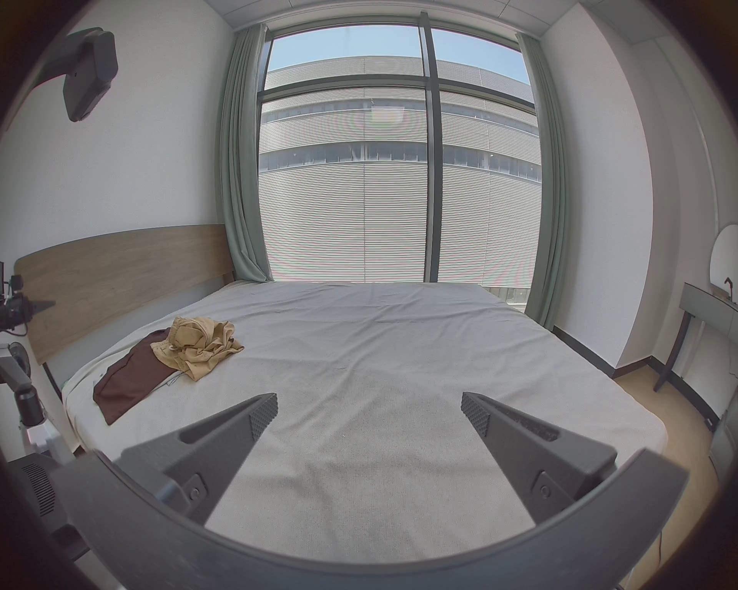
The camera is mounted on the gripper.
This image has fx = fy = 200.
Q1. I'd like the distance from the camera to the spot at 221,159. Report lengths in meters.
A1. That's 1.114 m.

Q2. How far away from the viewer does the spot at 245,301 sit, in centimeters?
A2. Depth: 102.7 cm.

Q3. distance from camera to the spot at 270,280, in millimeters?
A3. Roughly 1519 mm from the viewpoint.

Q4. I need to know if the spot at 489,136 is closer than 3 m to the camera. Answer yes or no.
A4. Yes

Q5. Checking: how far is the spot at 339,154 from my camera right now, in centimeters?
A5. It's 131.6 cm away.

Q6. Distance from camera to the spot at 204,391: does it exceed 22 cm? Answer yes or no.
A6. Yes

